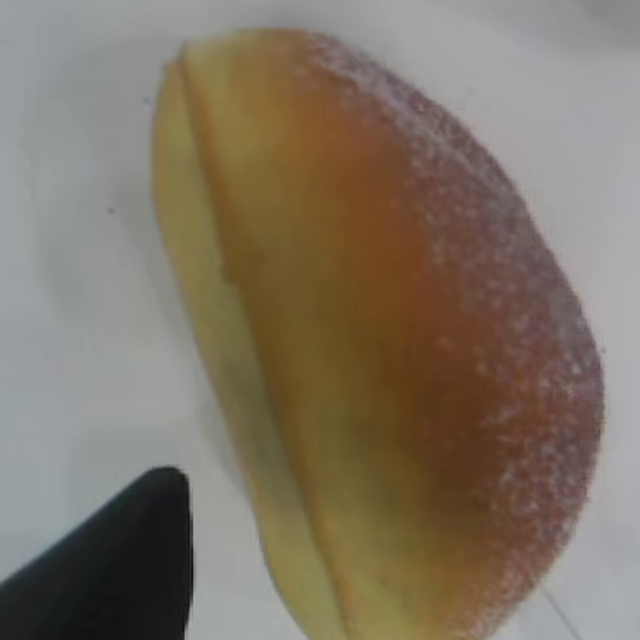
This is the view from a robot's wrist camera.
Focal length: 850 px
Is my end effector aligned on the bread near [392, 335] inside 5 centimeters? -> Yes
